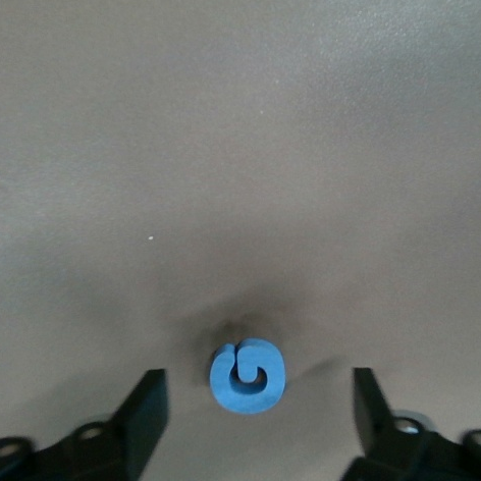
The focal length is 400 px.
Width of the small blue letter please.
Around 31 mm across.
